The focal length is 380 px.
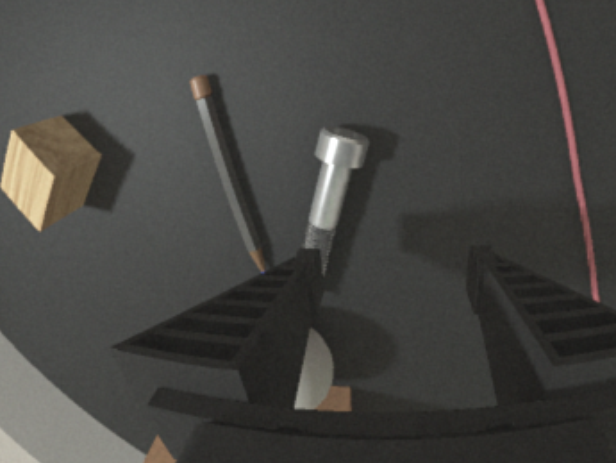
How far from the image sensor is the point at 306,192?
160 millimetres

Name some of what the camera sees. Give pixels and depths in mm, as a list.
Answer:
- cube (49, 170): 141 mm
- pencil (225, 168): 154 mm
- bolt (332, 185): 140 mm

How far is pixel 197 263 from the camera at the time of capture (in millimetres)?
187

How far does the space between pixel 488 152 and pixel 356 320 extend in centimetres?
10.0

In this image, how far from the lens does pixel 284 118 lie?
148 millimetres

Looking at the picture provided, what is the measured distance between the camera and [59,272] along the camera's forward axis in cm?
21.6

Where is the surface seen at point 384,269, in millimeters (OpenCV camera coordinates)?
(34, 17, 168)

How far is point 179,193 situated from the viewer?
17.2 centimetres

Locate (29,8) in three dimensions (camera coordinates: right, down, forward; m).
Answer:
(-0.160, -0.111, 0.147)

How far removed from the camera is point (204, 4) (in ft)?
0.439

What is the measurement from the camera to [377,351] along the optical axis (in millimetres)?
190

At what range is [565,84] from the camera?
11.9cm
